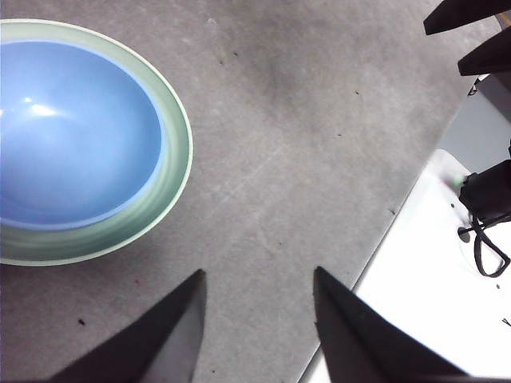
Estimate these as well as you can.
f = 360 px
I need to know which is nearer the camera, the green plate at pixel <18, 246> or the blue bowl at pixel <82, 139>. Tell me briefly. The green plate, I think.
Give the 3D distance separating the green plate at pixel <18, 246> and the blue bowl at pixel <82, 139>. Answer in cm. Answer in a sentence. My estimate is 10.2 centimetres.
